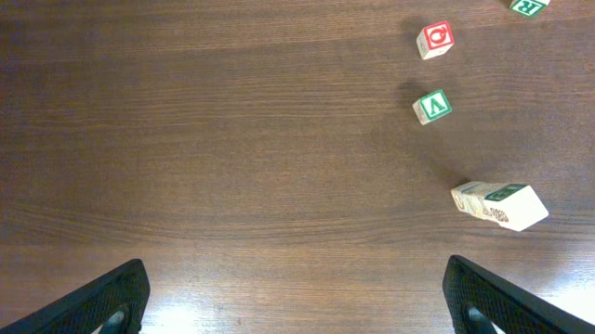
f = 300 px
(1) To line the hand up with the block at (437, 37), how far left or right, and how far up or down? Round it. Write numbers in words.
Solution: Right seventeen centimetres; up five centimetres
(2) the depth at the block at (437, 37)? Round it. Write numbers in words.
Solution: Thirty-six centimetres
